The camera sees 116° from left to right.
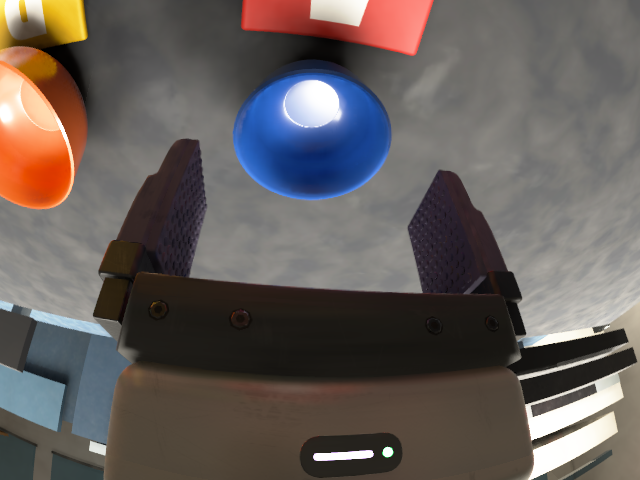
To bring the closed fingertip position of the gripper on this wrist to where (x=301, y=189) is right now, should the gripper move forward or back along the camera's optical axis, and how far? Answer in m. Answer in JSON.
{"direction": "forward", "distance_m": 0.054}

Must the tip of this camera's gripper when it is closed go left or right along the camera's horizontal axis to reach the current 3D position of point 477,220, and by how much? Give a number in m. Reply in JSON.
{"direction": "right", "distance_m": 0.058}

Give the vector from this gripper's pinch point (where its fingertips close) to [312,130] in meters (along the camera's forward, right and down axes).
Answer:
(0.064, -0.004, -0.048)

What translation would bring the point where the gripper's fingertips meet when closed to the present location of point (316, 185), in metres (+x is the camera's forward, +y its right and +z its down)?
(0.057, -0.001, -0.010)

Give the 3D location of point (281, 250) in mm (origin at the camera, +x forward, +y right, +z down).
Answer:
(306, -37, 10)

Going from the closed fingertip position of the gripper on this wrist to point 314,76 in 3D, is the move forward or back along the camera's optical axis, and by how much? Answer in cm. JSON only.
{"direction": "forward", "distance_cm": 3.4}

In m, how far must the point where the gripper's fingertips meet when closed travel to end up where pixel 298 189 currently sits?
0.056

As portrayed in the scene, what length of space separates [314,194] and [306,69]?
7.7cm

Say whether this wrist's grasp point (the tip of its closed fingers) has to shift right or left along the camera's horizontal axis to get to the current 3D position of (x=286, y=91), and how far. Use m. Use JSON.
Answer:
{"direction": "left", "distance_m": 0.019}

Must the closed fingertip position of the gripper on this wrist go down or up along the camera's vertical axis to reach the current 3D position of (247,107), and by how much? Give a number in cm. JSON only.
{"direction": "up", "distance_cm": 3.9}

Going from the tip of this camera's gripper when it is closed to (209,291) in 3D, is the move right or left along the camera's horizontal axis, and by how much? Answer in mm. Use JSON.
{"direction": "left", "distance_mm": 22}

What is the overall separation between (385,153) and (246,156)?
0.240ft

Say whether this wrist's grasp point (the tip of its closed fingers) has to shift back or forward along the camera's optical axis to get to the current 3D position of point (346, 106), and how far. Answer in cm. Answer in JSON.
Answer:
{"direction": "forward", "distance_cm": 4.9}

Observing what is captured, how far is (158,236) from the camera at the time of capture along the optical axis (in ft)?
0.258

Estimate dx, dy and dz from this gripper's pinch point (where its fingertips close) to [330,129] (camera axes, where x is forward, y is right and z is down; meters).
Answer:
(0.062, 0.008, -0.048)

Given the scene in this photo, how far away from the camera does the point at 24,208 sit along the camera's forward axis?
237 mm

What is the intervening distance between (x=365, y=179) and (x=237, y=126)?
75 millimetres

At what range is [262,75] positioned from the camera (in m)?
0.170

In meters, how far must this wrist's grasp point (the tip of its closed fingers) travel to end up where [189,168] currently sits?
0.053

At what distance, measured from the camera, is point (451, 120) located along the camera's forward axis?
7.69 inches
